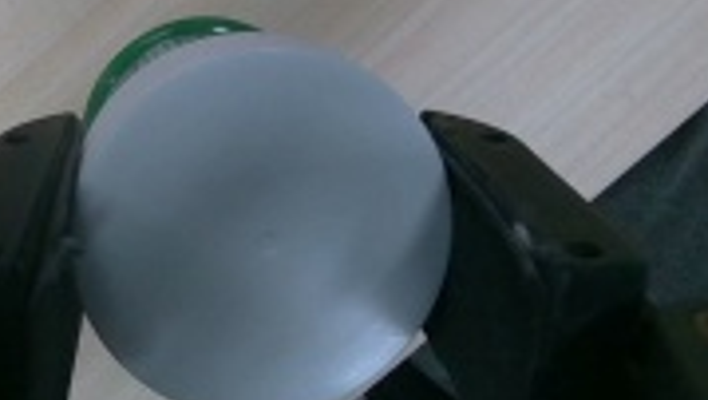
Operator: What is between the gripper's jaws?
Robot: A round container with a pale lid
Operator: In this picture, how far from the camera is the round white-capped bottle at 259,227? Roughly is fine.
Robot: Close to 9 cm.
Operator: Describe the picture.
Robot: A dark two-jawed gripper is around a round container with a smooth pale grey-white top and a bit of green showing, above a light wood-like surface.
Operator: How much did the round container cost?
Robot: Can't tell from the photo
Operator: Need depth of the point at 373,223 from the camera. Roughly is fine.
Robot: About 9 cm.
